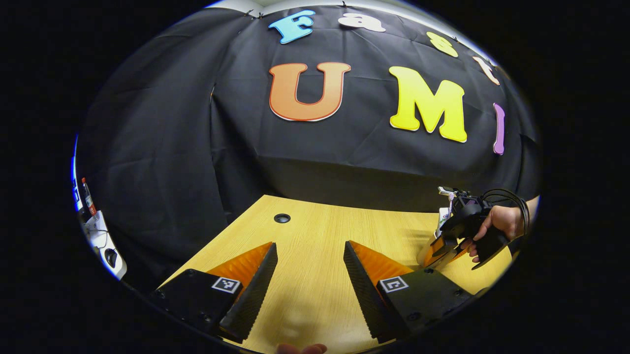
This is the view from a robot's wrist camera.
What's the straight distance from the point at (410, 182) over to the point at (316, 82) in centimetres? Round it. Just the number.
=> 50
Kindly provide the distance between the point at (370, 126) and the point at (222, 147). Give it in centimetres. Round it. Just the number.
=> 54
Length of the straight line joining the point at (237, 76) and the point at (315, 174) in centimetres? Round it. Just the number.
=> 53
The point at (316, 82) — depth in centimetres? Round it. Just the number.
=> 41
distance from camera to the point at (315, 174) in centimetres? Round it. Just the number.
=> 54
Estimate the extra distance from the camera to the point at (222, 147) compared with the point at (197, 123). Give it in centimetres. Round it. Just the number.
=> 11
What distance is the point at (410, 182) from the camera at in centimetres? Round it. Just the number.
=> 49
How much distance separates the camera from the point at (370, 126) in centimetres? Round it. Just the number.
=> 44
